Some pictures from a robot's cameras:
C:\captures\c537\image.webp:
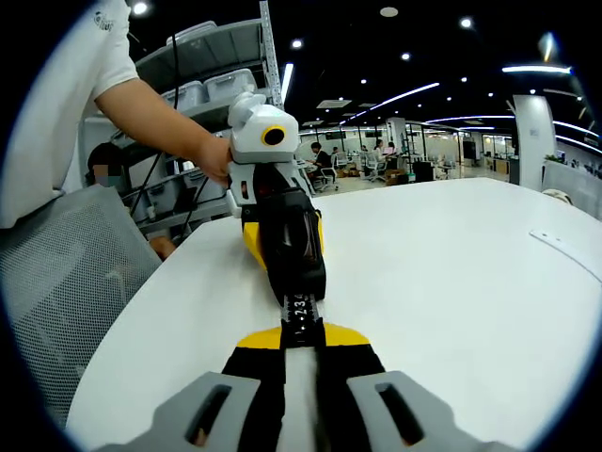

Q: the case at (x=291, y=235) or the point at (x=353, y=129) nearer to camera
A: The closer one is the case at (x=291, y=235).
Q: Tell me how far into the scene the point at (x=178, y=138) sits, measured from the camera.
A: Roughly 0.239 m from the viewpoint.
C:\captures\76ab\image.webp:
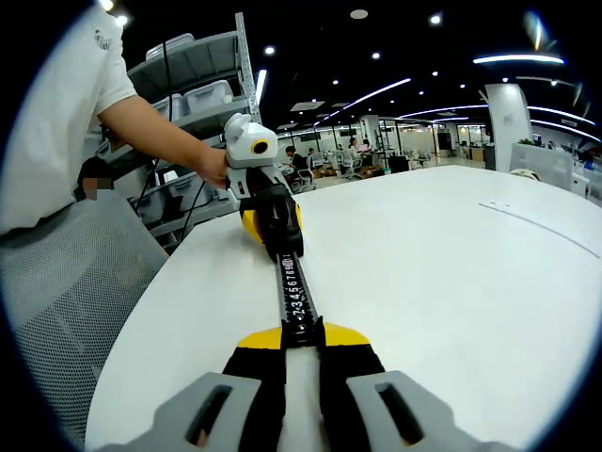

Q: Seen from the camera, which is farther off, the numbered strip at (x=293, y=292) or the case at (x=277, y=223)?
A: The case sits farther back.
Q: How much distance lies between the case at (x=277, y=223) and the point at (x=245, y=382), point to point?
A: Just about 0.181 m.
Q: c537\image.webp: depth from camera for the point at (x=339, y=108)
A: It's about 5.112 m away.
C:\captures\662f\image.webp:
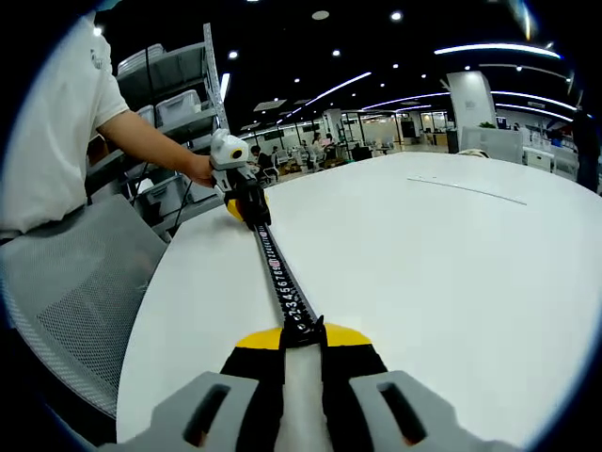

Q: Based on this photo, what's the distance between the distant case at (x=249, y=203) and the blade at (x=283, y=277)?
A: Around 0.197 m, point to point.
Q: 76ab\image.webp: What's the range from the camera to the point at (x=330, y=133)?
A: 5.502 m from the camera.
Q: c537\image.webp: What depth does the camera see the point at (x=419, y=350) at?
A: Estimated at 0.091 m.
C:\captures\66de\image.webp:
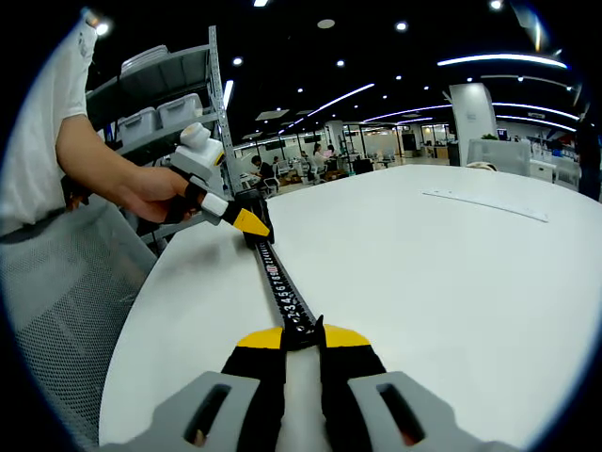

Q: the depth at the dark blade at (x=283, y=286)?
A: Looks like 0.170 m.
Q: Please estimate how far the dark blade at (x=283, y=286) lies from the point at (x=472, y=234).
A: It comes to 0.236 m.
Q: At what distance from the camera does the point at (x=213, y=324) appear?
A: 0.152 m, roughly.
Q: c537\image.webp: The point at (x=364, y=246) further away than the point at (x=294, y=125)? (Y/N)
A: Y
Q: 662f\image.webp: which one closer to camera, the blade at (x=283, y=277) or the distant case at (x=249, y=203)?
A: Looks like the blade.
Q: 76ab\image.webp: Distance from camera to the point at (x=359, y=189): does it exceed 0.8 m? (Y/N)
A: N
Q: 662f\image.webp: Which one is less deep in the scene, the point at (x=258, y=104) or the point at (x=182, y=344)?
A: The point at (x=182, y=344) is closer.
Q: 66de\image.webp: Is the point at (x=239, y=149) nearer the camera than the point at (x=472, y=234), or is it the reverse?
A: The point at (x=472, y=234) sits closer.
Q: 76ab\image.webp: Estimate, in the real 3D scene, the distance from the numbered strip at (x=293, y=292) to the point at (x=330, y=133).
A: Approximately 6.230 m.
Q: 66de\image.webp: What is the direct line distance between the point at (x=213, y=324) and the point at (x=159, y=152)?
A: About 1.469 m, straight-line.
